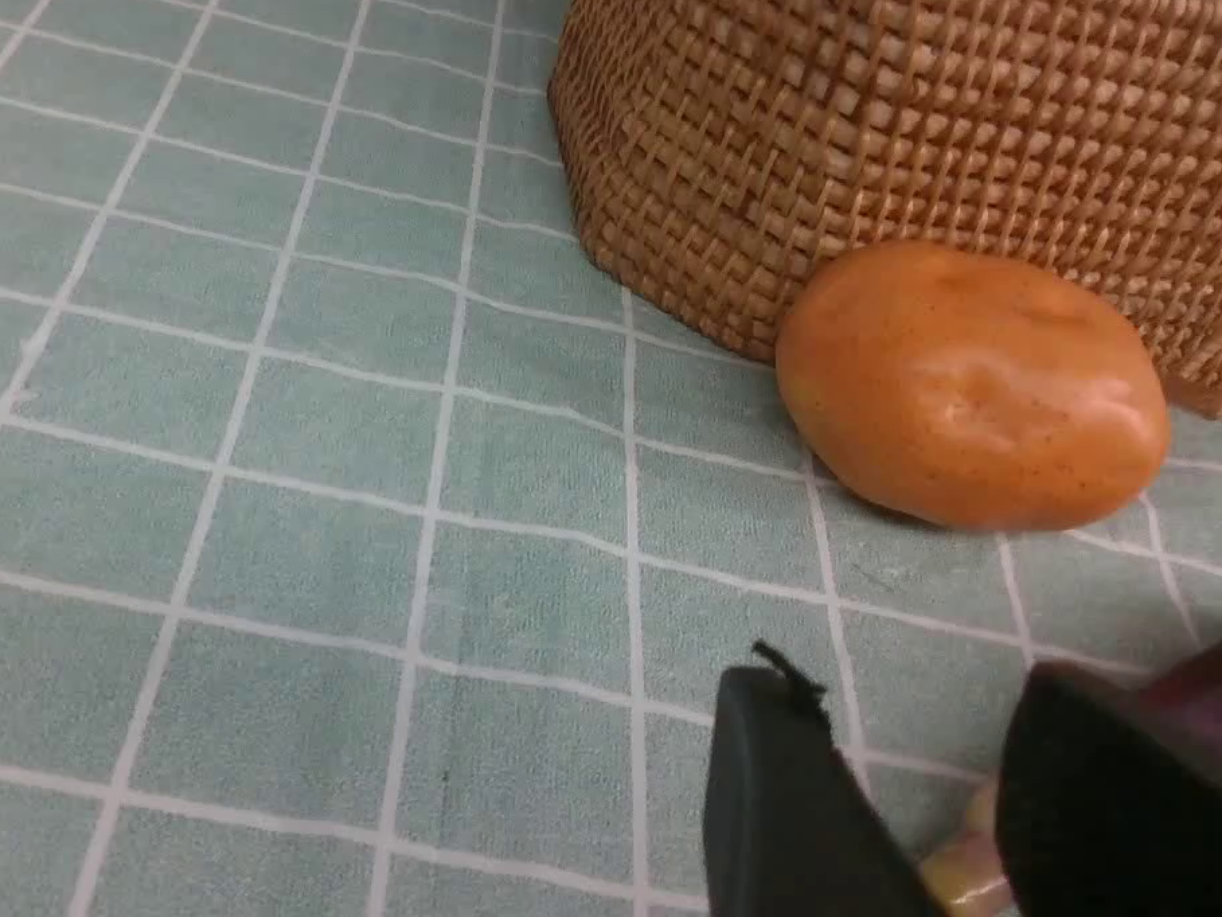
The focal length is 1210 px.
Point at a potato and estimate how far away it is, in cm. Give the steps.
Pixel: (968, 385)
Opposite edges: (945, 526), (1001, 258)
Span in pixels = √((1001 - 945)² + (526 - 258)²) = 274 px
Real span ≈ 6.7 cm
Depth = focal length × real span / span in pixels = 1210 × 6.7 / 274 = 29.6 cm
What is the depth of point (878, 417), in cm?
28.1
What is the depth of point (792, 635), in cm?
27.2
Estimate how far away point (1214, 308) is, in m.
0.340
